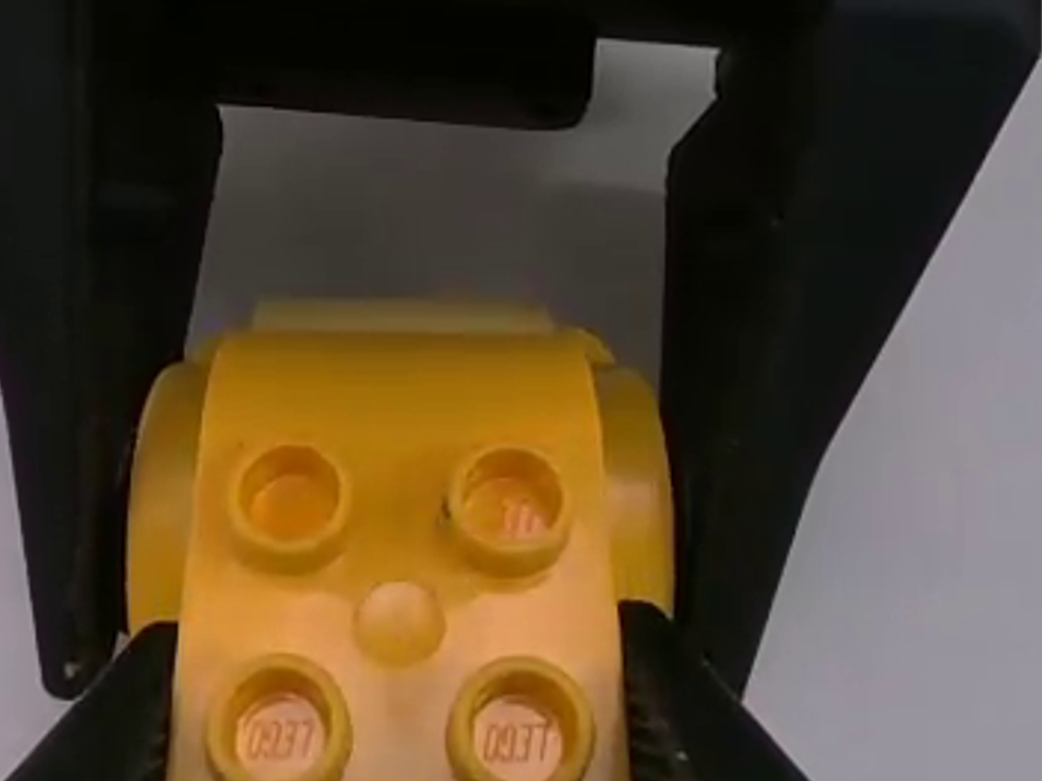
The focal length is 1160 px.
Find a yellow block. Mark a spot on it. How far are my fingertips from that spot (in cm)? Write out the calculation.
Where the fingertips would meet: pixel (399, 681), depth ~ 9.5 cm
Yellow block: pixel (399, 524), depth ~ 8.8 cm
Forward = object depth - fingertip depth = 8.8 - 9.5 = -0.7 cm
Right of the fingertips ~ 0.0 cm
Down from the fingertips ~ -1.4 cm
Straight-line distance = sqrt(forward**2 + right**2 + down**2) = sqrt((-0.7)**2 + 0.0**2 + (-1.4)**2) = 1.6 cm
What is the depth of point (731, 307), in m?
0.106
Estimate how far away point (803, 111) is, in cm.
9.6
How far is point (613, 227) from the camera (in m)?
0.169
